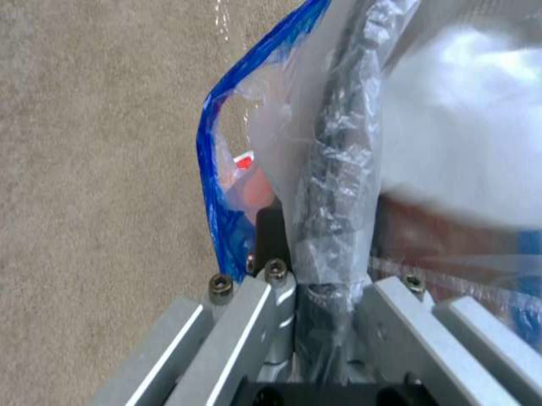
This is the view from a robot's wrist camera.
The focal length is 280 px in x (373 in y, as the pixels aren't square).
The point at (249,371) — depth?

approx. 7.6 cm

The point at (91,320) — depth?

approx. 34.5 cm

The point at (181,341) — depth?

approx. 7.4 cm

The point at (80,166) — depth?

approx. 35.7 cm

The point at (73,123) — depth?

approx. 35.9 cm

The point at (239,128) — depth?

approx. 42.7 cm

